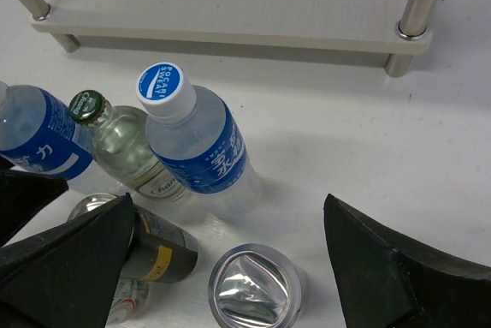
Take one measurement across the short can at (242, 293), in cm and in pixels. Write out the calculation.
Actual size ≈ 5.5 cm
Edge pixels: (208, 293), (302, 293)
Size in pixels = 302 - 208 = 94 px
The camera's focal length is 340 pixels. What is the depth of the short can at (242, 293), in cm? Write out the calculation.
Distance = focal length * actual size / size in pixels = 340 * 5.5 / 94 = 19.9 cm
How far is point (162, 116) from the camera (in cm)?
19.5
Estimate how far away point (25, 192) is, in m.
0.252
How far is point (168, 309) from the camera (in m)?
0.342
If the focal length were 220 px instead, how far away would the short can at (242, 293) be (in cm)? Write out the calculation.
Distance = focal length * actual size / size in pixels = 220 * 5.5 / 94 = 12.9 cm
